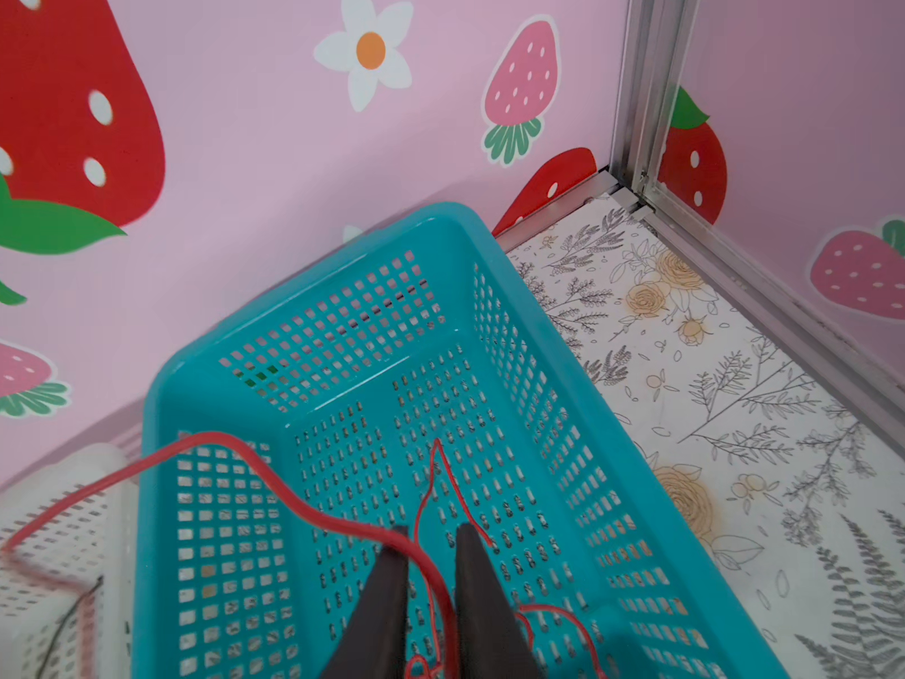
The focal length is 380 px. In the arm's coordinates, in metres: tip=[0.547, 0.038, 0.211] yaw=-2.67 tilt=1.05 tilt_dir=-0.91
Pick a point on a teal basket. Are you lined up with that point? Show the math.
Teal basket: at (541, 364)
Where the gripper would land if it went straight down: (518, 573)
Offset right in the picture ≈ 0.032 m
Offset up in the picture ≈ 0.087 m
Picture right, in the arm's axes = (cos(yaw), sin(yaw)) = (cos(-2.67), sin(-2.67)) = (-0.891, -0.454)
Picture up, in the arm's axes = (-sin(yaw), cos(yaw)) = (0.454, -0.891)
Move = offset right * picture right + offset up * picture up = 0.032 * (-0.891, -0.454) + 0.087 * (0.454, -0.891) = (0.011, -0.092) m
Target = tip + move = (0.547, 0.038) + (0.011, -0.092) = (0.558, -0.054) m
Length of the move = sqrt(0.011^2 + (-0.092)^2) = 0.093 m
Lined up (within 0.02 m)? 0.093 >= 0.02, so no
